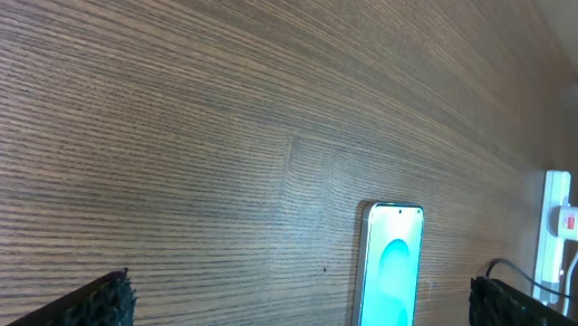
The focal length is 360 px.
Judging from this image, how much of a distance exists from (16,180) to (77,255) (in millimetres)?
34

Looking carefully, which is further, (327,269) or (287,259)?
(327,269)

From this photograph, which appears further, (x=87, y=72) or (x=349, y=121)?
(x=349, y=121)

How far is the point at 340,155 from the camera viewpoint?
0.767 feet

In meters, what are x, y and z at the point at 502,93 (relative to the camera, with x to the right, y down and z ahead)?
(0.253, -0.083, 0.413)

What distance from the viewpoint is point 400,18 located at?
0.893 feet

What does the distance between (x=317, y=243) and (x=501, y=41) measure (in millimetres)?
352

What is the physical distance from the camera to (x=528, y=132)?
0.483 meters

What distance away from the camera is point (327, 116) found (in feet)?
0.738

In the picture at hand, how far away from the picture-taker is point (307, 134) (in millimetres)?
214

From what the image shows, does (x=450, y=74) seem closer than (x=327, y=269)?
No

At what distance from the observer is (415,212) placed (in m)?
0.279

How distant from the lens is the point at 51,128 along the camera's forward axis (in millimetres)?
135

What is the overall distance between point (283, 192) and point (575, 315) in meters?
0.881

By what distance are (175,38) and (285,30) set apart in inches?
2.53

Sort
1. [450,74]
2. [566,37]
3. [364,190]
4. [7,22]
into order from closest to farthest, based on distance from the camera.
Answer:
[7,22]
[364,190]
[450,74]
[566,37]

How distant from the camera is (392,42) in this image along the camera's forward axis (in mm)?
267

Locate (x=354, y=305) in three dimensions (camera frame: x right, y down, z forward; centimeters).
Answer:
(4.6, 9.8, 24.7)

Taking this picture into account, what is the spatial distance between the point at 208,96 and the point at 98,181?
6.0 cm

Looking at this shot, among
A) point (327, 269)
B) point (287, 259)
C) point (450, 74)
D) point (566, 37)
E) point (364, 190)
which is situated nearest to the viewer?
point (287, 259)

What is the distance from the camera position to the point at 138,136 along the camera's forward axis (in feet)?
0.504

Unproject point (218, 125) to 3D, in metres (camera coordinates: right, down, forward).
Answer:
(-0.034, -0.018, 0.177)

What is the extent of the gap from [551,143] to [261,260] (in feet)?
1.904
